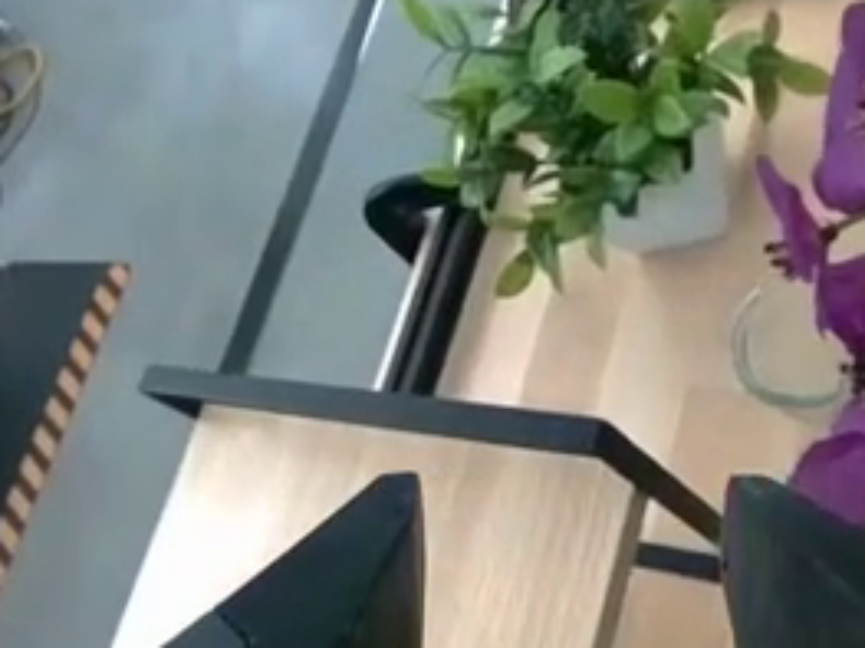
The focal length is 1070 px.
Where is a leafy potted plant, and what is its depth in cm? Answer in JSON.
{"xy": [613, 100], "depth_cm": 40.3}
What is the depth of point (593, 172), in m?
0.435
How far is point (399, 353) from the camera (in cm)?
57.4
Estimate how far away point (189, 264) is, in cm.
220.3
